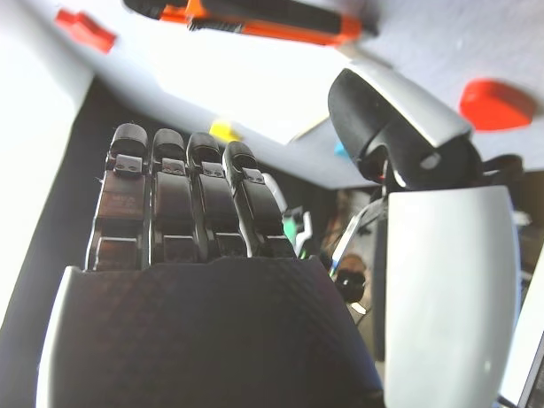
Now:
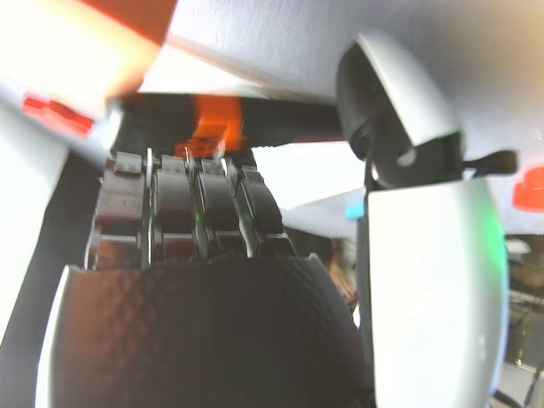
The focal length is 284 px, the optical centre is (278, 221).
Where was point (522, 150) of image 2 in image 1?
[462, 61]
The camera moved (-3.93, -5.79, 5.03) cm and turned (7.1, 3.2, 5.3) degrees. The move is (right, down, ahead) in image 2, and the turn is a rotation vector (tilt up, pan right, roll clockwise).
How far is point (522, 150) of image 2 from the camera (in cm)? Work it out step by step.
Same point in image 1: (462, 61)
Lens distortion: too large to triangulate
Estimated depth ~ 16.7 cm
